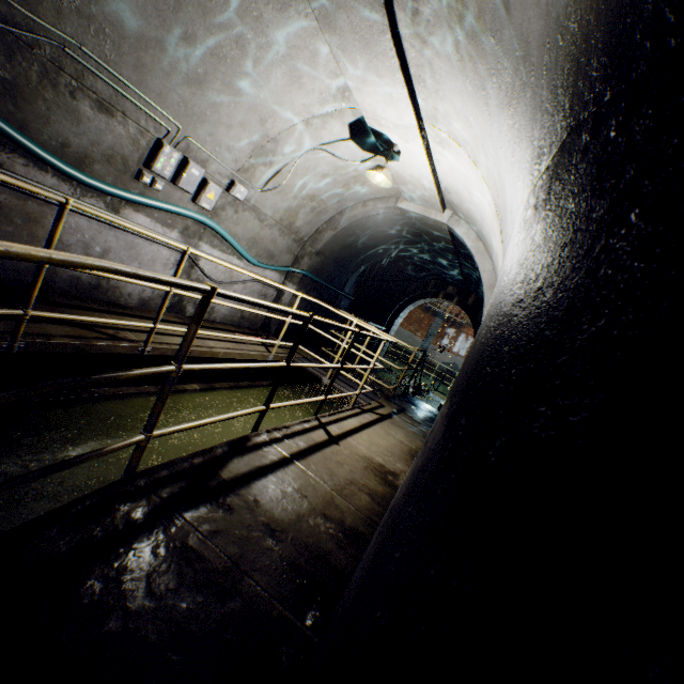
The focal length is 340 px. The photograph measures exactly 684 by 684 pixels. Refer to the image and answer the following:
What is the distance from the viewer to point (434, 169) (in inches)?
202

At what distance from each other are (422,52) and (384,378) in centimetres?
1268

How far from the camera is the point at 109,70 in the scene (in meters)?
3.41

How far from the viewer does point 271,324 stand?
7887 millimetres

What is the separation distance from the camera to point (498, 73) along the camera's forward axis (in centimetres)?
220

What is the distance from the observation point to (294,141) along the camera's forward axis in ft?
17.1

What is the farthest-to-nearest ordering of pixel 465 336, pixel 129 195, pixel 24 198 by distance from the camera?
pixel 465 336, pixel 129 195, pixel 24 198

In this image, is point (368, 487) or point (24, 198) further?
point (24, 198)

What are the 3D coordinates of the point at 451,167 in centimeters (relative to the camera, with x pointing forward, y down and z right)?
(471, -241, 151)

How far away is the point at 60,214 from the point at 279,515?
9.26 ft

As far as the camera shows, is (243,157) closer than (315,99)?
No

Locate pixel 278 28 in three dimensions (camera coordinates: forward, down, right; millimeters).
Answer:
(3557, -3262, -661)

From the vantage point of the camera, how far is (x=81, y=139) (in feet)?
12.0

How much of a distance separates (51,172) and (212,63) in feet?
6.91

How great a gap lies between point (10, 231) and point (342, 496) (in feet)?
14.1

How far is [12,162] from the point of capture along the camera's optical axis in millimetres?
3326

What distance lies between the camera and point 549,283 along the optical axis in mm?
843

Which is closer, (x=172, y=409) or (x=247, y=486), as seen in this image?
(x=247, y=486)

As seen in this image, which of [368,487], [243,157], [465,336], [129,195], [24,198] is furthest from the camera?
[465,336]

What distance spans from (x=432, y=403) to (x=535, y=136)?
1418cm

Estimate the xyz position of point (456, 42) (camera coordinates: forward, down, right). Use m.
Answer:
(2.58, -2.27, 0.87)

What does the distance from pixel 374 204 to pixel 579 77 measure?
6.39 m

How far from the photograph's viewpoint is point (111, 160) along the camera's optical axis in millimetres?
4004
